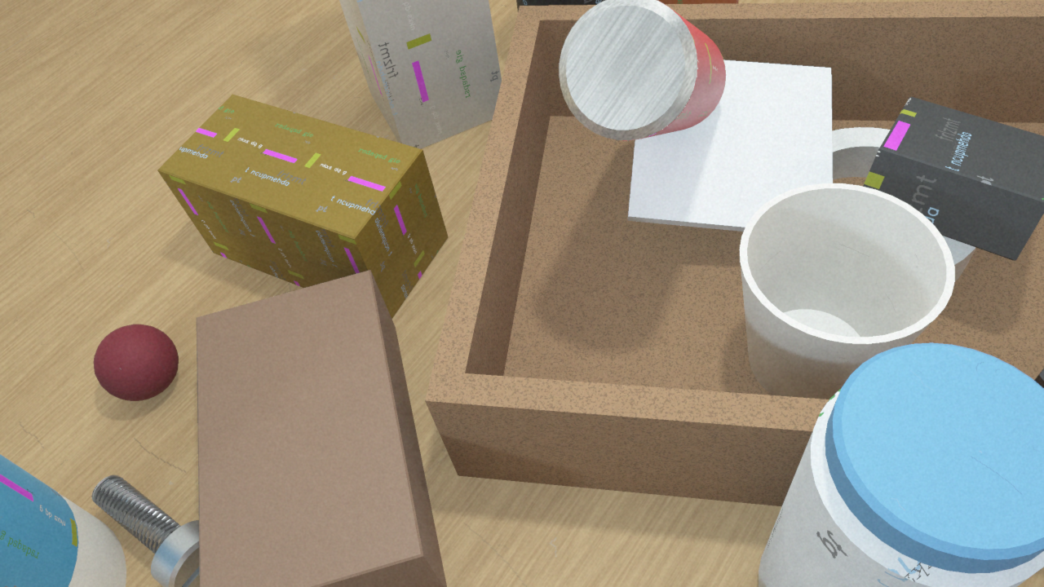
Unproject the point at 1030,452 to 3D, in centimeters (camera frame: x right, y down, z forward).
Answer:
(13.2, 4.1, 20.7)

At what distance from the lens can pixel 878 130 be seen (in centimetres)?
44.2

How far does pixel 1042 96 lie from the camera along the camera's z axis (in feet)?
1.474

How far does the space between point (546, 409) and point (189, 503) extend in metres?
0.195

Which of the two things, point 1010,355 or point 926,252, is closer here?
point 926,252

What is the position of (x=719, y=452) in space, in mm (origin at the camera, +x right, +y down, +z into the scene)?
(79, 63, 318)

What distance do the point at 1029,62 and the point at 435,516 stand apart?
1.293ft

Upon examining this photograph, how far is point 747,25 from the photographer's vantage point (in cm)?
44.0

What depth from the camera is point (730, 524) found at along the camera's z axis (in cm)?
35.1

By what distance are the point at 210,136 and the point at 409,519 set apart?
0.805ft

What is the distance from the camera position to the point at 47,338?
1.498 feet

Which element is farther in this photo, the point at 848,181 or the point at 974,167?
the point at 848,181

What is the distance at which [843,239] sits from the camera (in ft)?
1.206

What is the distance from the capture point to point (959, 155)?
0.360 metres

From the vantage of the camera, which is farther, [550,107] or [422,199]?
[550,107]

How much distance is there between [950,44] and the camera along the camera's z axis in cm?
43.1

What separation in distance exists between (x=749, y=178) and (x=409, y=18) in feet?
0.670

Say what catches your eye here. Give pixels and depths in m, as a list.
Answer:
- can [639,70]: 0.297 m
